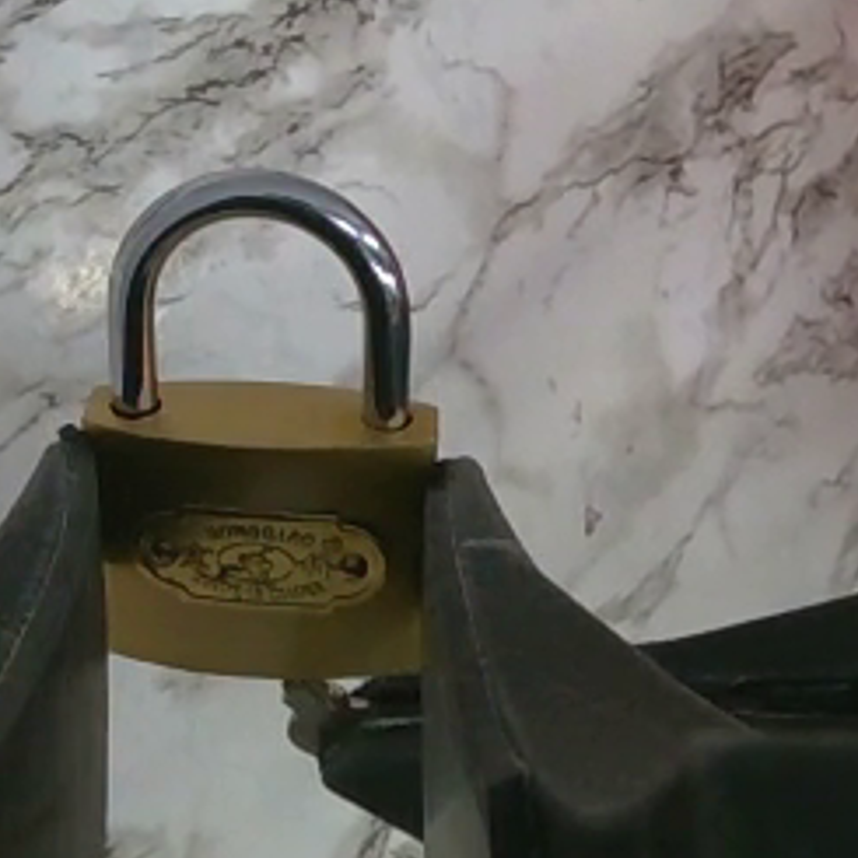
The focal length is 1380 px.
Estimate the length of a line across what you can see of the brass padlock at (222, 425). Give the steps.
Actual size ≈ 3.6 cm
Edge pixels: (85, 425), (436, 425)
Size in the image = 436 - 85 = 351 px
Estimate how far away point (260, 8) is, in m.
0.28
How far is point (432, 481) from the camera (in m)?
0.14
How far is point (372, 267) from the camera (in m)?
0.13
